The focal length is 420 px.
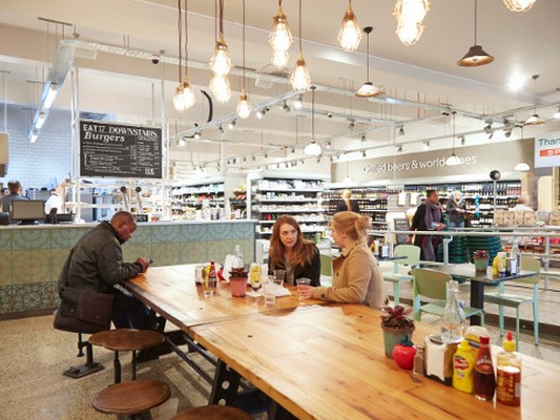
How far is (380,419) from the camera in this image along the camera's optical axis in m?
1.17

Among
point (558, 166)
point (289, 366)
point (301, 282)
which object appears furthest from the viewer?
point (558, 166)

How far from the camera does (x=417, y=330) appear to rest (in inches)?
76.2

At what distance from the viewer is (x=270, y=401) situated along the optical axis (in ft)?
7.97

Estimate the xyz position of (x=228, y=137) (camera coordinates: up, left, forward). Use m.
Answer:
(2.75, 1.94, 15.76)

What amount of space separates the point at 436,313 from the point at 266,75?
5.01 metres

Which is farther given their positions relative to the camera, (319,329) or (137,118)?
(137,118)

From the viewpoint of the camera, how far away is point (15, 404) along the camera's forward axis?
2.99 meters

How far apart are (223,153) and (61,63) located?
22.8 ft

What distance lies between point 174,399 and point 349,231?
1.76m

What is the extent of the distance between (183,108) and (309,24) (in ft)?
10.0

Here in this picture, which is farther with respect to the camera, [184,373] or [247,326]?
[184,373]

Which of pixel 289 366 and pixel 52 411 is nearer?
pixel 289 366

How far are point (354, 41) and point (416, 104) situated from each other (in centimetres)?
691

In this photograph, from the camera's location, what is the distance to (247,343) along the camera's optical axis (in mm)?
1812

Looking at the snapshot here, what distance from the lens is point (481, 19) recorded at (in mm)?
5736

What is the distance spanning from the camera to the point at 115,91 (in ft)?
34.0

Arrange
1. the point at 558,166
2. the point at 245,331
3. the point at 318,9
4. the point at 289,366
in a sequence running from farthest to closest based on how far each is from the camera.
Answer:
the point at 558,166
the point at 318,9
the point at 245,331
the point at 289,366

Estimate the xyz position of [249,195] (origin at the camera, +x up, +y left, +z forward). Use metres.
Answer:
(0.35, 0.75, 10.30)

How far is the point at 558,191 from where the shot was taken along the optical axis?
10.7 m

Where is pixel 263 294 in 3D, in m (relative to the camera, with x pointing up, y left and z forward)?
(-0.56, 0.11, 2.75)

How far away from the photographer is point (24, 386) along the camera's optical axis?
10.7ft

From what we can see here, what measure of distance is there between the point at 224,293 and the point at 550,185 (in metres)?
10.7
